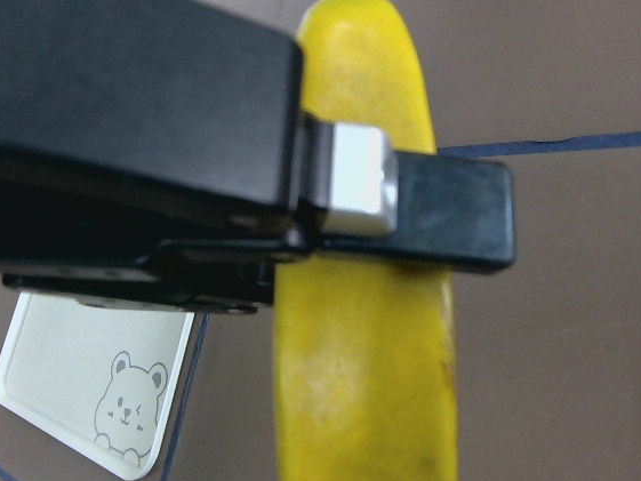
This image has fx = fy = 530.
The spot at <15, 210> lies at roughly 3.7 inches from the camera.
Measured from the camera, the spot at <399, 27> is 4.8 inches away.
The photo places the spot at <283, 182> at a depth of 2.9 inches.
